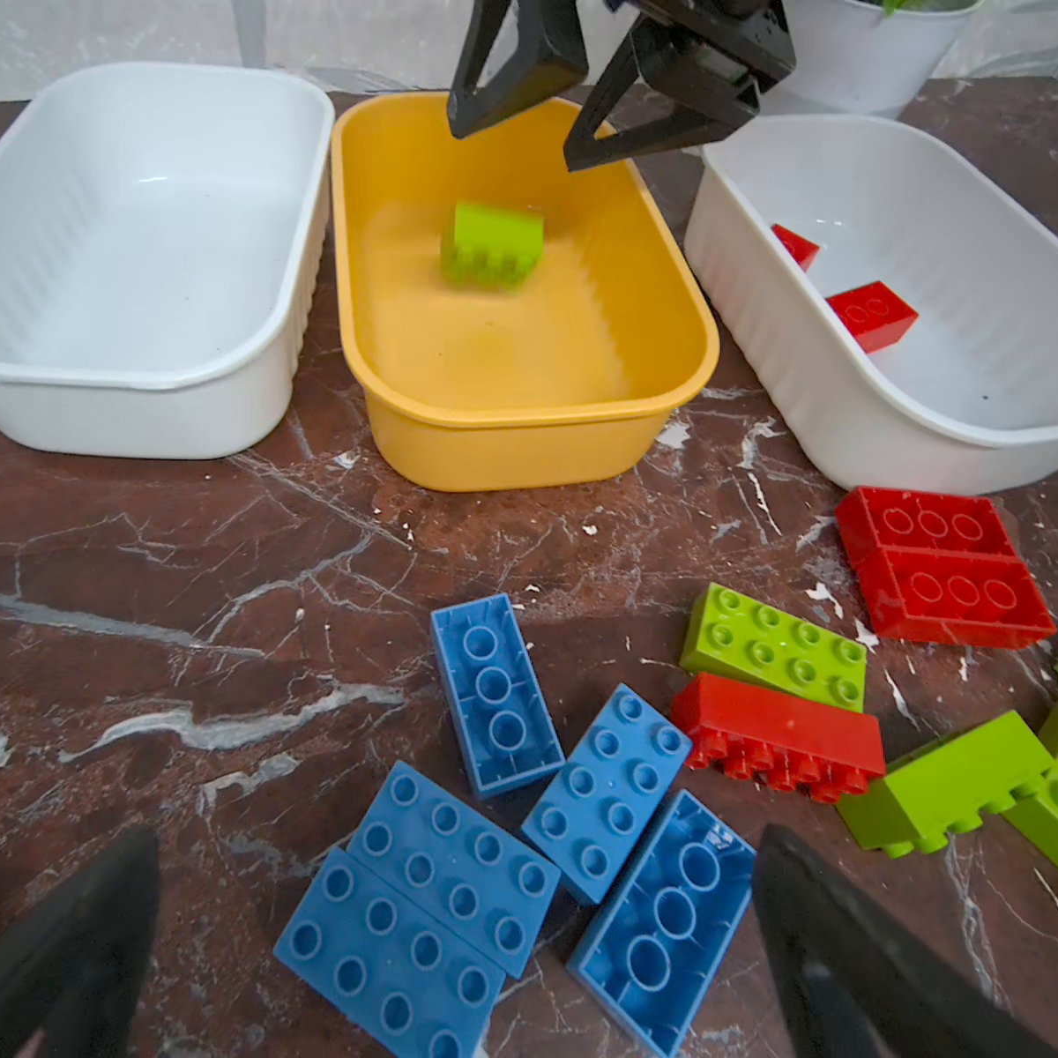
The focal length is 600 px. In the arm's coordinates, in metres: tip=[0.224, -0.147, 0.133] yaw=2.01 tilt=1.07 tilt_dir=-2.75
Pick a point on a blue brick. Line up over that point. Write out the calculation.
Blue brick: pixel (589, 817)
Going straight down, the gripper lands at: (421, 914)
Error right in the picture ≈ 0.056 m
Error up in the picture ≈ 0.026 m
Picture right, in the arm's axes = (cos(yaw), sin(yaw)) = (cos(2.01), sin(2.01)) = (-0.425, 0.905)
Picture up, in the arm's axes = (-sin(yaw), cos(yaw)) = (-0.905, -0.425)
Move = error right × picture right + error up × picture up = 0.056 × (-0.425, 0.905) + 0.026 × (-0.905, -0.425) = (-0.047, 0.040) m
New position = tip + move = (0.224, -0.147) + (-0.047, 0.040) = (0.177, -0.107) m
Length of the move = √((-0.047)² + 0.040²) = 0.062 m
Lined up before the move (within 0.02 m)? 0.062 ≥ 0.02, so no
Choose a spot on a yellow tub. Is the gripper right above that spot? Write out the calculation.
Yellow tub: pixel (524, 387)
Going straight down, the gripper lands at: (421, 914)
Error right in the picture ≈ 0.051 m
Error up in the picture ≈ 0.229 m
Picture right, in the arm's axes = (cos(yaw), sin(yaw)) = (cos(2.01), sin(2.01)) = (-0.425, 0.905)
Picture up, in the arm's axes = (-sin(yaw), cos(yaw)) = (-0.905, -0.425)
Move = error right × picture right + error up × picture up = 0.051 × (-0.425, 0.905) + 0.229 × (-0.905, -0.425) = (-0.229, -0.051) m
New position = tip + move = (0.224, -0.147) + (-0.229, -0.051) = (-0.005, -0.198) m
Length of the move = √((-0.229)² + (-0.051)²) = 0.235 m
Lined up (within 0.02 m)? 0.235 ≥ 0.02, so no
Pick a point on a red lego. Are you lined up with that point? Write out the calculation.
Red lego: pixel (771, 736)
Going straight down, the gripper lands at: (421, 914)
Error right in the picture ≈ 0.120 m
Error up in the picture ≈ 0.049 m
Picture right, in the arm's axes = (cos(yaw), sin(yaw)) = (cos(2.01), sin(2.01)) = (-0.425, 0.905)
Picture up, in the arm's axes = (-sin(yaw), cos(yaw)) = (-0.905, -0.425)
Move = error right × picture right + error up × picture up = 0.120 × (-0.425, 0.905) + 0.049 × (-0.905, -0.425) = (-0.095, 0.088) m
New position = tip + move = (0.224, -0.147) + (-0.095, 0.088) = (0.129, -0.059) m
Length of the move = √((-0.095)² + 0.088²) = 0.129 m
Lined up (within 0.02 m)? 0.129 ≥ 0.02, so no
